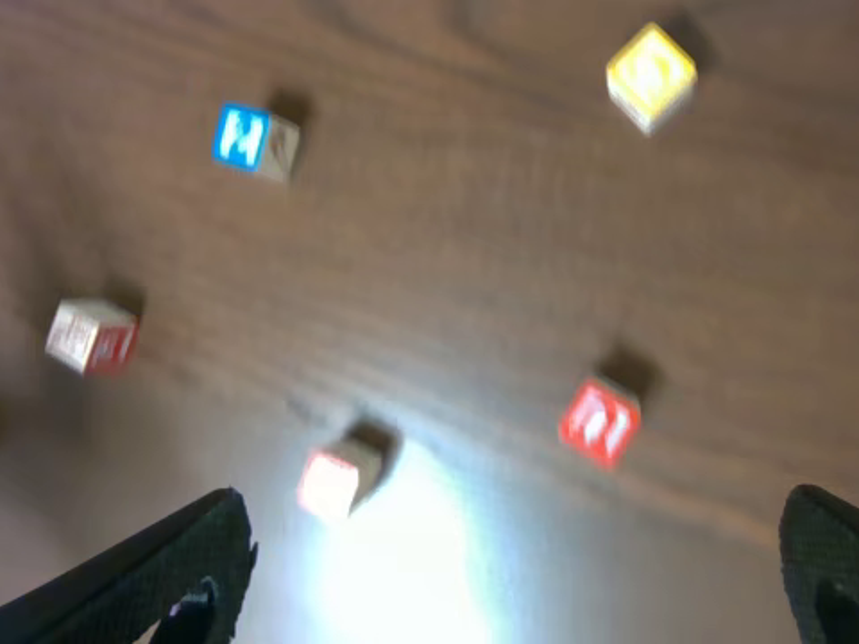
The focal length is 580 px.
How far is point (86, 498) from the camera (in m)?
0.38
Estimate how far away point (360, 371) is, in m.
0.33
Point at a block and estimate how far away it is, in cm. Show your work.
Position in the image: (652, 74)
Opposite edges: (621, 49), (678, 106)
Apparent size = √((678 - 621)² + (106 - 49)²) = 81 px
Actual size ≈ 3.7 cm
Depth = focal length · actual size / apparent size = 580 · 3.7 / 81 = 26.5 cm
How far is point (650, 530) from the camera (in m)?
0.30
